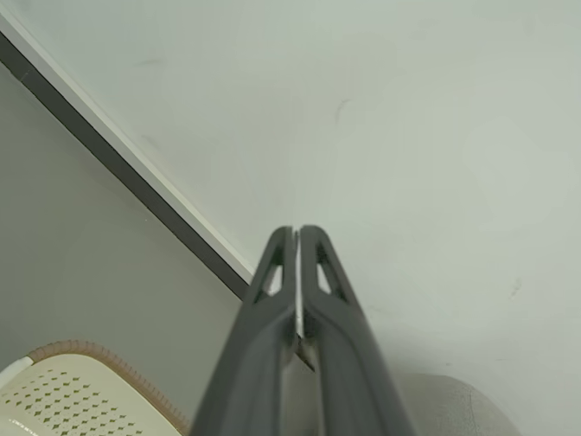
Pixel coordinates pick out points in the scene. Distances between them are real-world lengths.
The distance of the spot at pixel (188, 281) from the spot at pixel (274, 5) is about forty-six centimetres.
From the viewpoint of this photo, the spot at pixel (274, 5) is fifty-two centimetres away.
In this image, the depth of the spot at pixel (160, 242) is roughly seventy-two centimetres.
The scene depth at the spot at pixel (188, 281) is seventy-three centimetres.
The spot at pixel (26, 336) is at a depth of forty-nine centimetres.
The spot at pixel (577, 371) is at a depth of eighty centimetres.
The photo places the spot at pixel (417, 72) at a depth of fifty-four centimetres.
The spot at pixel (137, 261) has a depth from the camera of sixty-six centimetres.
